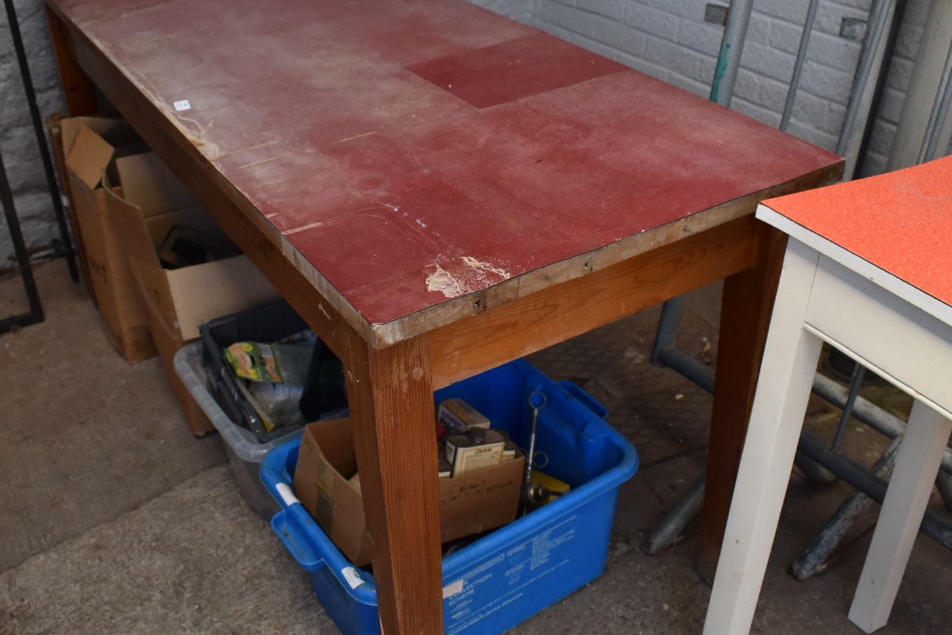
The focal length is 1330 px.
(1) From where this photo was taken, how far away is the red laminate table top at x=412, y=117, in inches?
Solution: 84.3 in.
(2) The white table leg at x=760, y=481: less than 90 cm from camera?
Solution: No
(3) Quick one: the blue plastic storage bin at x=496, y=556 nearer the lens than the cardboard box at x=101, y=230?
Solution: Yes
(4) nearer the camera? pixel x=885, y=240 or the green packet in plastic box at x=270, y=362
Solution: Pixel x=885, y=240 is closer to the camera.
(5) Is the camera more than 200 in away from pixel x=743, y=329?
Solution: No
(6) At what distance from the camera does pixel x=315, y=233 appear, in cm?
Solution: Estimated at 181.0 cm.
